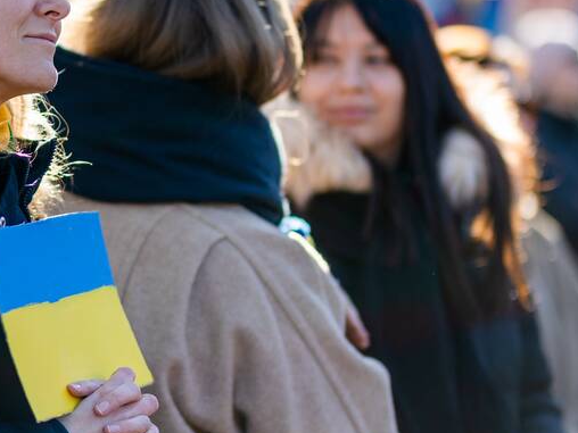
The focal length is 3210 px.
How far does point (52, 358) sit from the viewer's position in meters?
4.33

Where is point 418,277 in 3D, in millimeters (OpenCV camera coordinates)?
(265, 126, 6609)

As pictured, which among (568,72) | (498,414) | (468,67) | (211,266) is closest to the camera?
(211,266)

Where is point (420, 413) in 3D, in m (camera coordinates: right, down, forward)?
(0.26, 0.40, 6.48)

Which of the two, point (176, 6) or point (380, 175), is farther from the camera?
point (380, 175)

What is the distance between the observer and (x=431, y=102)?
694cm

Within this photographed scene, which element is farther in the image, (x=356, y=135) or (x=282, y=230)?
(x=356, y=135)

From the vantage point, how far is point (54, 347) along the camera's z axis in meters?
4.35

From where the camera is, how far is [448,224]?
6.72 m

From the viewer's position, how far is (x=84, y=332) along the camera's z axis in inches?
176

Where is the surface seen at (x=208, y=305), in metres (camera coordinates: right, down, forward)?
(-0.13, 0.15, 5.33)

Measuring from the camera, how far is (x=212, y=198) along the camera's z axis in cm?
547

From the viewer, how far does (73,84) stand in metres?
5.59

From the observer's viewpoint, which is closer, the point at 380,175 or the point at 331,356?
the point at 331,356

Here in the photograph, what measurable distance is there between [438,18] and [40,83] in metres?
15.4

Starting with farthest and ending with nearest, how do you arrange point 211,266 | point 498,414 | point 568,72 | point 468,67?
point 568,72, point 468,67, point 498,414, point 211,266

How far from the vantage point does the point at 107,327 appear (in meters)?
4.54

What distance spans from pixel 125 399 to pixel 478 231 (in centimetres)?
253

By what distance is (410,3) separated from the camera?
23.0 feet

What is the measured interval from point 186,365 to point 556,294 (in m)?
3.46

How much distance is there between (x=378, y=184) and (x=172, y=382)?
155cm

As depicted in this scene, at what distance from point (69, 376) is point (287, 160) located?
8.17ft

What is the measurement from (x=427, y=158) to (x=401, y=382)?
1.97 feet
